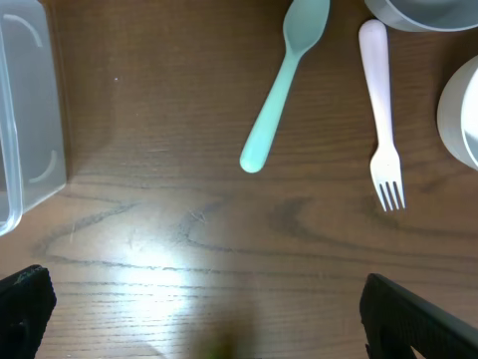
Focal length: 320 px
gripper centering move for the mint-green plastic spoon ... 7.7 centimeters right; 7.3 centimeters up
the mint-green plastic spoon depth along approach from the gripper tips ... 21.8 centimeters
